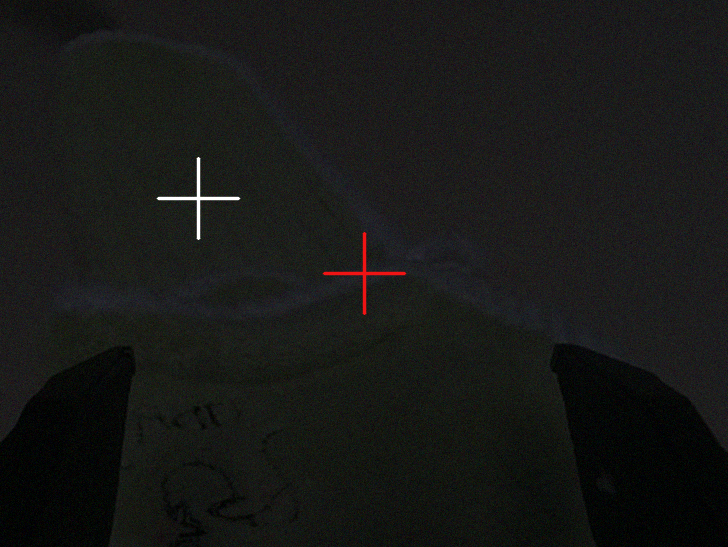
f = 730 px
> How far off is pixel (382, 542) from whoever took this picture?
16.5 centimeters
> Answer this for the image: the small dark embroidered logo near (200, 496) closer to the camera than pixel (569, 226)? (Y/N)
Y
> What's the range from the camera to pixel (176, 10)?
41.3 centimeters
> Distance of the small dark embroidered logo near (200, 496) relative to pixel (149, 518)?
1.3 centimeters
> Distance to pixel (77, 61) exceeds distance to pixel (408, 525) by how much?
18.2 centimeters
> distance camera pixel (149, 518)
16.6 centimeters
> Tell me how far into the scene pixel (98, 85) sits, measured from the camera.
34.7 centimeters
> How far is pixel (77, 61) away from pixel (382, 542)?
28.9 centimeters
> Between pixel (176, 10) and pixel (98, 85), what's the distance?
9.1 centimeters
